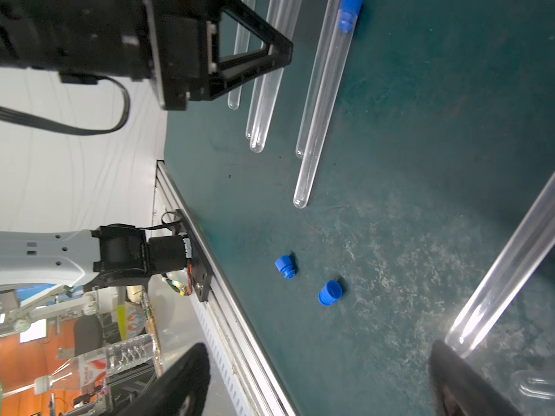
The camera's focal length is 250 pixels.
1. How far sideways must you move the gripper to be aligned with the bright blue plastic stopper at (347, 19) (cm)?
2.4 cm right, more or less.
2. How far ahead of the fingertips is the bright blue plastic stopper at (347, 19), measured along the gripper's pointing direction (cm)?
About 17.7 cm along the axis.
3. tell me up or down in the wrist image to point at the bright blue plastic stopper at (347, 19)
Go up to aim at the bright blue plastic stopper at (347, 19).
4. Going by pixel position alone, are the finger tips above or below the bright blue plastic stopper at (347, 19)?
The finger tips appear below the bright blue plastic stopper at (347, 19) in the image.
